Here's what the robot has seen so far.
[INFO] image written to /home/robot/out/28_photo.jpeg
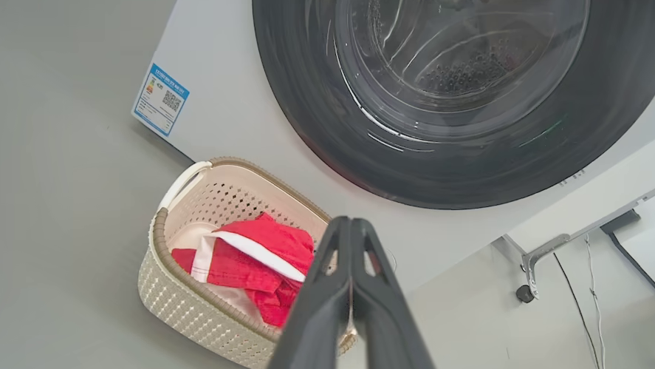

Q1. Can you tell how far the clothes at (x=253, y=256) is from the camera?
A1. 472 mm

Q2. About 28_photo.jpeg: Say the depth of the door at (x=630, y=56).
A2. 344 mm

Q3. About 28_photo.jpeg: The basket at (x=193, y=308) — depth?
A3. 387 mm

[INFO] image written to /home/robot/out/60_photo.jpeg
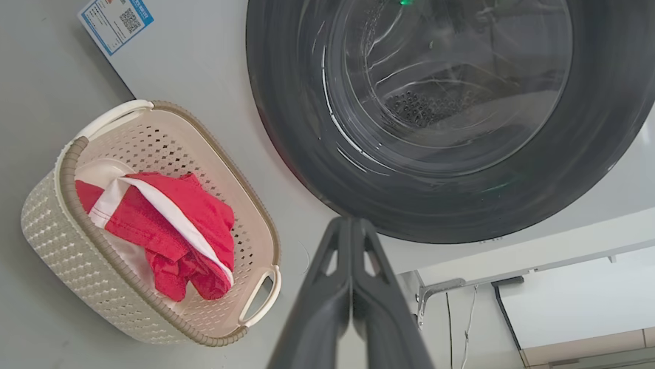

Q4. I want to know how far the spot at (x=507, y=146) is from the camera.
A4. 448 mm

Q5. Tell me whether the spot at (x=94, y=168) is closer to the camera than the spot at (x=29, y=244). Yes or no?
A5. no

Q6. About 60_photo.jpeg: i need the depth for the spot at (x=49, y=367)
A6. 385 mm

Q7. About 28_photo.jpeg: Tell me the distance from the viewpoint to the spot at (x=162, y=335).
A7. 458 mm

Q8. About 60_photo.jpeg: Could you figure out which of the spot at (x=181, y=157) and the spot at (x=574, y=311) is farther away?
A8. the spot at (x=574, y=311)

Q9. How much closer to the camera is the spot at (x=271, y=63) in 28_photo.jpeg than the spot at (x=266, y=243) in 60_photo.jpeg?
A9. 81 mm

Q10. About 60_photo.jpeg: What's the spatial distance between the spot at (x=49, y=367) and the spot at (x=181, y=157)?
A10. 269 mm

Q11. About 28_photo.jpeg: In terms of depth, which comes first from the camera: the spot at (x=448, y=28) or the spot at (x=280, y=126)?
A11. the spot at (x=448, y=28)

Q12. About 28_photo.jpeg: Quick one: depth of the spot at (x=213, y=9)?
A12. 476 mm

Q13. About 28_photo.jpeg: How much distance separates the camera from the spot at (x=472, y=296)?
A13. 972 mm

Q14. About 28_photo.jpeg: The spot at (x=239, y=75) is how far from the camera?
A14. 514 mm

